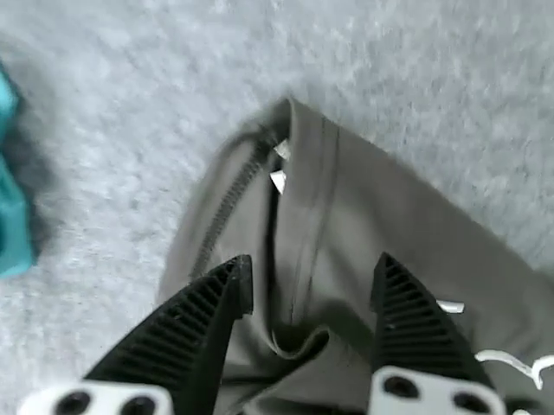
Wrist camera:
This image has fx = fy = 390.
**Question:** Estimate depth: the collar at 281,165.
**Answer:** 15.4 cm

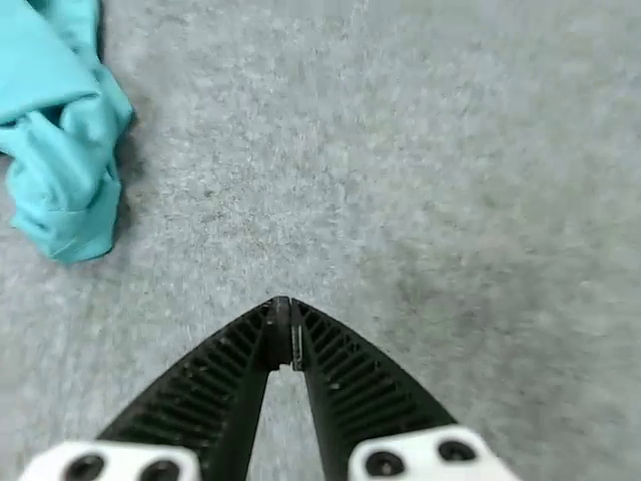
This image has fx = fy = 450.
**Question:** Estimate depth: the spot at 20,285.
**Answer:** 22.2 cm

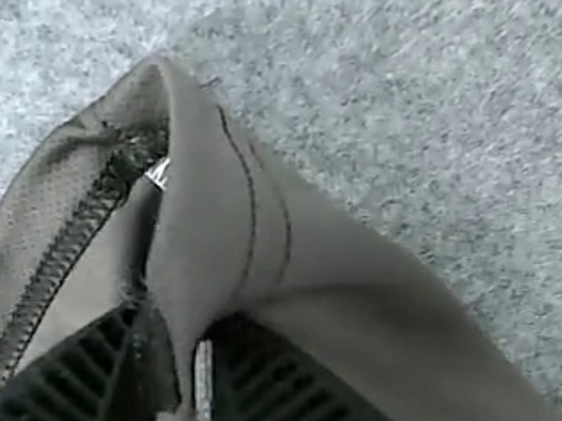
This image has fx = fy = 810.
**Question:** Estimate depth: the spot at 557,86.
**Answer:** 15.9 cm

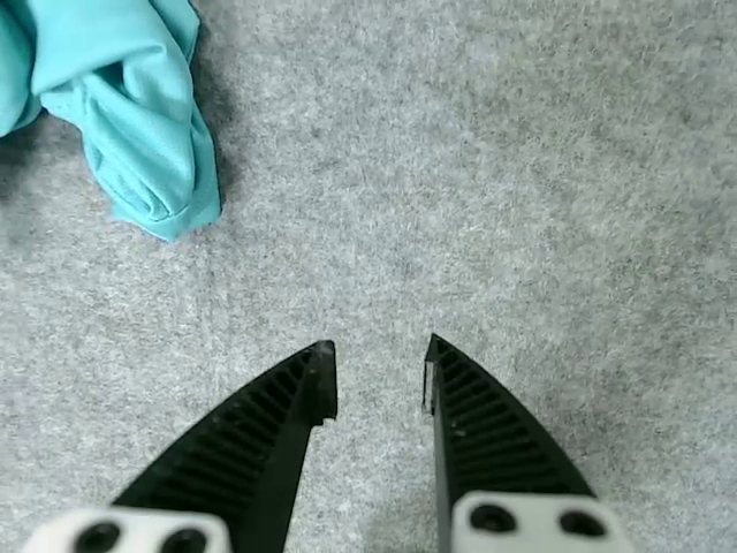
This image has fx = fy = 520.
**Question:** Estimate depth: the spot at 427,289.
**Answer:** 24.0 cm

